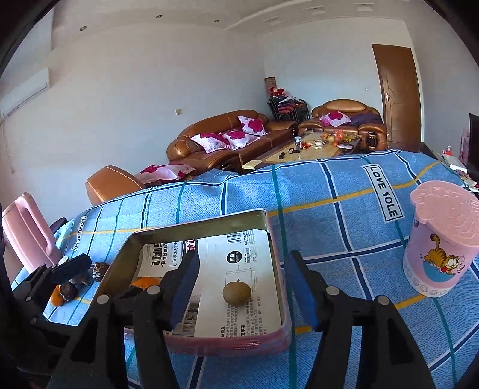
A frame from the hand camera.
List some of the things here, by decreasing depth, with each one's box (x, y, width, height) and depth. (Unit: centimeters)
pink floral pillow: [237, 116, 30, 20], 279.8 cm
pink floral pillow: [320, 111, 31, 16], 258.4 cm
pink floral pillow: [222, 130, 37, 20], 232.8 cm
brown leather sofa: [167, 110, 131, 64], 221.7 cm
pink floral pillow: [191, 133, 41, 21], 211.6 cm
brown leather sofa: [298, 99, 89, 52], 211.5 cm
coffee table: [242, 132, 119, 39], 153.8 cm
pink floral pillow: [135, 164, 60, 20], 134.5 cm
brown leather armchair: [85, 165, 60, 41], 97.1 cm
rectangular metal tray: [94, 209, 197, 147], 20.0 cm
brown round fruit: [222, 279, 29, 27], 15.5 cm

